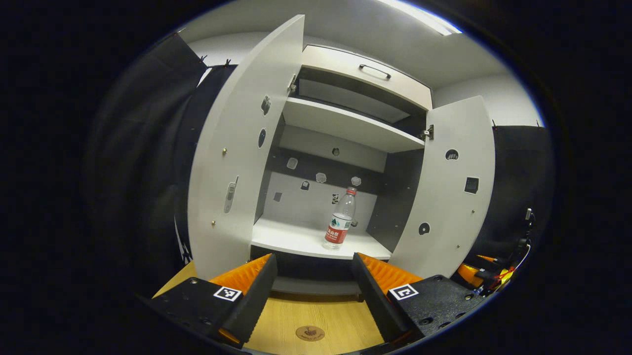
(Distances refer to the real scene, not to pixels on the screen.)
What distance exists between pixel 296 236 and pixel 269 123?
1.334 feet

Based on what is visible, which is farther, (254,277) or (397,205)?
(397,205)

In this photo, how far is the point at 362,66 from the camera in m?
0.38

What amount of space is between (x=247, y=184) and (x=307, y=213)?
1.435ft

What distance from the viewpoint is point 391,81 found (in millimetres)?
389

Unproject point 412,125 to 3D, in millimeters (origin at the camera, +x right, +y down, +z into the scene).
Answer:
(380, -244, 498)

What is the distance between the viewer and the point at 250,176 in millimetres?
284

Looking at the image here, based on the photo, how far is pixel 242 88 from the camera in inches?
5.45

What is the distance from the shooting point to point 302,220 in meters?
0.67

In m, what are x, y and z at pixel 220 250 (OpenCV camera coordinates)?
(-0.142, 0.120, 0.188)

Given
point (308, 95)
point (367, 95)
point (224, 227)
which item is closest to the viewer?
point (224, 227)

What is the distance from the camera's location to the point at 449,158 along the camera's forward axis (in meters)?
0.30

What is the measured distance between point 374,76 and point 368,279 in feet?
1.91

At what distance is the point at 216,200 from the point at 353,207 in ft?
1.23

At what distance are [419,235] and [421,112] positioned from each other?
486mm

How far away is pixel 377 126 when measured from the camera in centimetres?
41.9

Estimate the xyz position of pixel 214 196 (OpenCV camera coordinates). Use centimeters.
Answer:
(-11.6, 2.0, 15.7)

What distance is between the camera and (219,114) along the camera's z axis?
121 mm

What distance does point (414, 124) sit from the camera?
0.49 metres

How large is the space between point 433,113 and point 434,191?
0.30m

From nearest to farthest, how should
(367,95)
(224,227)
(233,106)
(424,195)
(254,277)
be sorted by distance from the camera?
(254,277) < (233,106) < (224,227) < (424,195) < (367,95)

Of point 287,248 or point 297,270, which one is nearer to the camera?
point 287,248

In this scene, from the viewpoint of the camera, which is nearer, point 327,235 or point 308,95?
point 327,235
